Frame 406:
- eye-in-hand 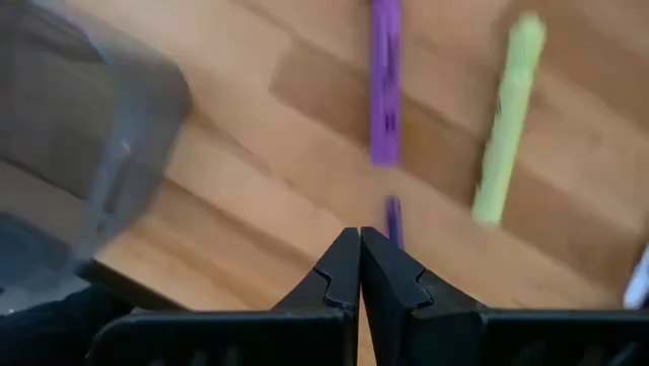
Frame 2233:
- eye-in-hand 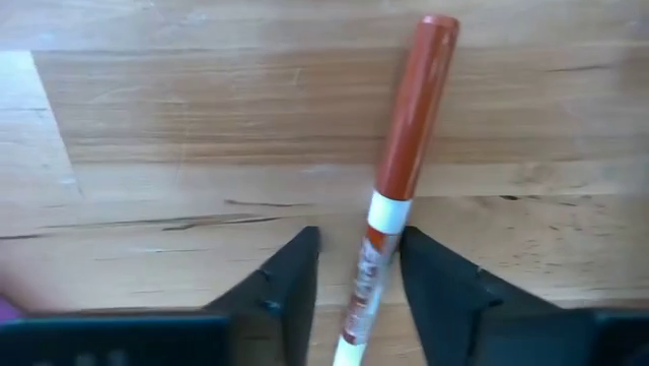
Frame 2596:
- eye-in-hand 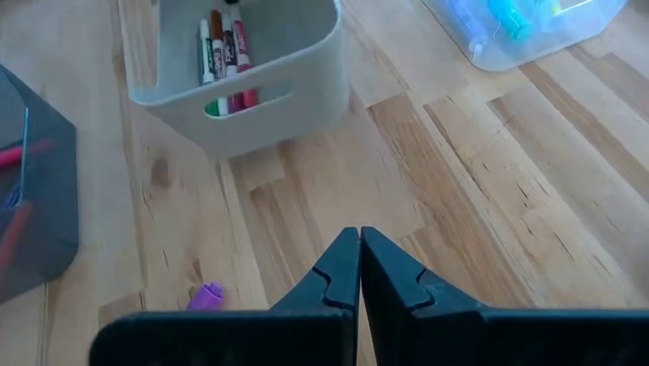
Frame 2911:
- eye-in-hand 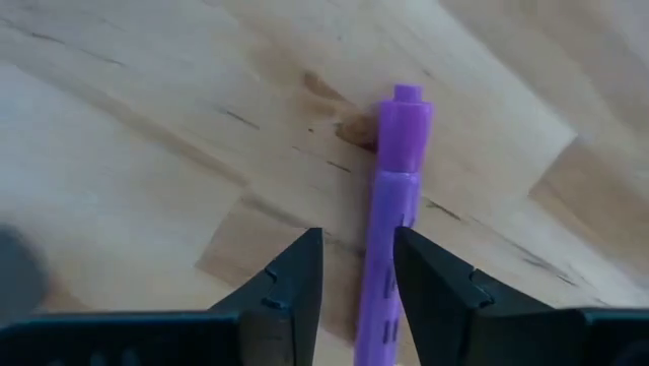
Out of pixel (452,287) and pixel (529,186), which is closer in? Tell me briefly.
Looks like pixel (452,287).
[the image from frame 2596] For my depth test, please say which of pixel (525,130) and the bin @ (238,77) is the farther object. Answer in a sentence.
Pixel (525,130) is deeper.
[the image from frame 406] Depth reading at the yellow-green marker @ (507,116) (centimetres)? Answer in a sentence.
The yellow-green marker @ (507,116) sits about 20.0 cm away.
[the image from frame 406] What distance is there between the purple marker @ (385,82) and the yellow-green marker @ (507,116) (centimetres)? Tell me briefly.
Roughly 7.8 cm.
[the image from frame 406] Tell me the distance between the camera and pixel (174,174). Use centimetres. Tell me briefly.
Estimated at 23.4 cm.
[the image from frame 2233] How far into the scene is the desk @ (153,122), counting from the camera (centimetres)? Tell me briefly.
8.4 cm.
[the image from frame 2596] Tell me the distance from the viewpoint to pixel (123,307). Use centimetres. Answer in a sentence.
I'd say 25.5 cm.
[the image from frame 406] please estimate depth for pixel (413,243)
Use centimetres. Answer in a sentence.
The depth is 24.1 cm.
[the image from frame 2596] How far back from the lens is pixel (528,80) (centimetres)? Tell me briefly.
Maybe 27.5 cm.
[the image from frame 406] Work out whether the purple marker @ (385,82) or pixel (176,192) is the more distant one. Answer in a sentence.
My answer is pixel (176,192).
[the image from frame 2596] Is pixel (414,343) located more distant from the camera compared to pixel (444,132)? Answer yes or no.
No.
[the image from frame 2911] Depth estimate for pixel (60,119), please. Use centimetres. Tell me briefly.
Approximately 10.9 cm.
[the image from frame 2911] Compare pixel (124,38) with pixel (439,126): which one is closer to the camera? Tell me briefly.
Going with pixel (124,38).
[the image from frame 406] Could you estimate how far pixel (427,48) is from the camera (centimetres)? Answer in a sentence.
That's 20.2 cm.
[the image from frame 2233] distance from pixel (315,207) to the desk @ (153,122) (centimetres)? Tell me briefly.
About 4.8 cm apart.
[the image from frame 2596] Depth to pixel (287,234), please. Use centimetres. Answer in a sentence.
It's roughly 25.6 cm from the lens.
